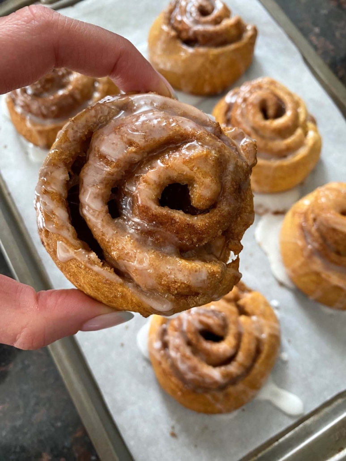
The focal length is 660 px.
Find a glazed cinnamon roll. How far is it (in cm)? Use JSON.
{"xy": [147, 204], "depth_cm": 22.4}
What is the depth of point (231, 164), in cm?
23.4
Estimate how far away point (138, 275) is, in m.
0.225
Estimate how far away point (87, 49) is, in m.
0.263
